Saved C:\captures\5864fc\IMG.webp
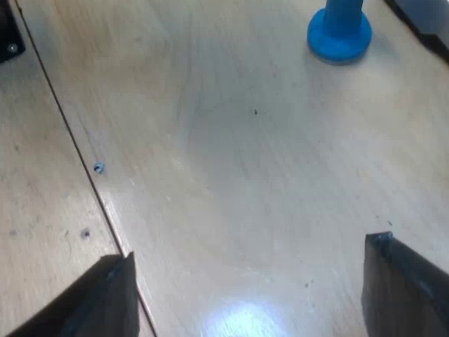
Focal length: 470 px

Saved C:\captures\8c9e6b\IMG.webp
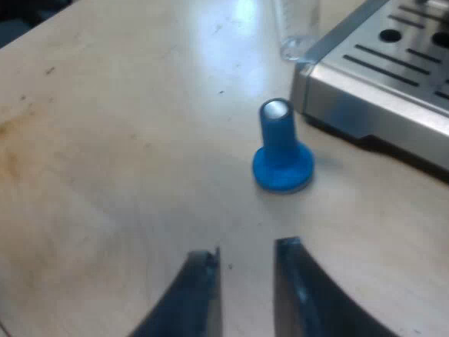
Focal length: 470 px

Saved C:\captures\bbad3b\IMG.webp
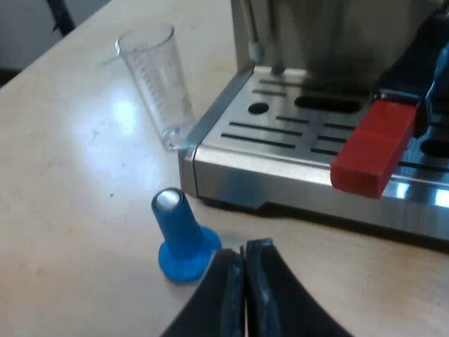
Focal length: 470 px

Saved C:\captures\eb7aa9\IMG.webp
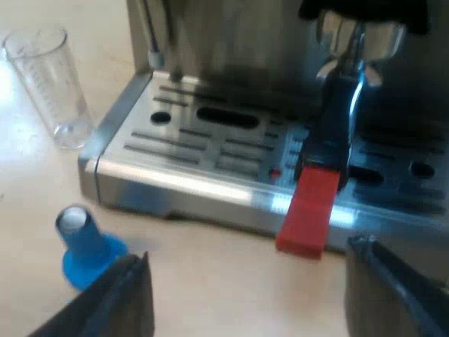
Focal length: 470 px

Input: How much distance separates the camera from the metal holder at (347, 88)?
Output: 27.8 cm
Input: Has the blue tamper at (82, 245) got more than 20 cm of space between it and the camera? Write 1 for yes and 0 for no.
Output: 1
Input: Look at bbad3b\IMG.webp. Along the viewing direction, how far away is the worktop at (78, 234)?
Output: 42.7 cm
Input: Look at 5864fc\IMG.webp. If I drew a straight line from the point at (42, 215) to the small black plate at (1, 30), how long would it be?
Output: 17.5 cm
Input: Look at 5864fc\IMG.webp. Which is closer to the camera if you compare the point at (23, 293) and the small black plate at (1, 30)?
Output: the point at (23, 293)
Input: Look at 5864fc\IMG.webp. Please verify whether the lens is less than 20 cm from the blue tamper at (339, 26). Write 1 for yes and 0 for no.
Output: 0
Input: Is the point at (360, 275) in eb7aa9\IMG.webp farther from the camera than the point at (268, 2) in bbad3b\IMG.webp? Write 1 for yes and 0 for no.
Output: 0
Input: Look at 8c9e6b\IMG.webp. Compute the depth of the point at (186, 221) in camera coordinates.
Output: 37.4 cm
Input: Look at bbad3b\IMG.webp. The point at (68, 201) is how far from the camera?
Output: 46.4 cm
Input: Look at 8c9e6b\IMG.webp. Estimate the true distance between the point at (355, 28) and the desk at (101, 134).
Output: 25.3 cm
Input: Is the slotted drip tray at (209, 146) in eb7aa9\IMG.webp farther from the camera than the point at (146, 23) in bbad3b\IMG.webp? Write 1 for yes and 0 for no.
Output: 0
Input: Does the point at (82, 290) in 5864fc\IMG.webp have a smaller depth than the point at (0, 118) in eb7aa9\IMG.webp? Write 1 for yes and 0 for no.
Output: 1
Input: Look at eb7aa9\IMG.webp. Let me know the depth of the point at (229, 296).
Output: 36.3 cm
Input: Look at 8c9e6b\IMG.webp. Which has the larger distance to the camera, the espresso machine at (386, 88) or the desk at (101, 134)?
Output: the desk
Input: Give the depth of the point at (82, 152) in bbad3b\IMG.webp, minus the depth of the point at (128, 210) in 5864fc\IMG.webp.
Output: 17.1 cm
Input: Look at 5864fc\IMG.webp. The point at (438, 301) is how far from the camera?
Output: 8.0 cm
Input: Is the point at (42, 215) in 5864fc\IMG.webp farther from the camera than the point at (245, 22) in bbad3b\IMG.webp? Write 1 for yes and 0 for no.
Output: 0
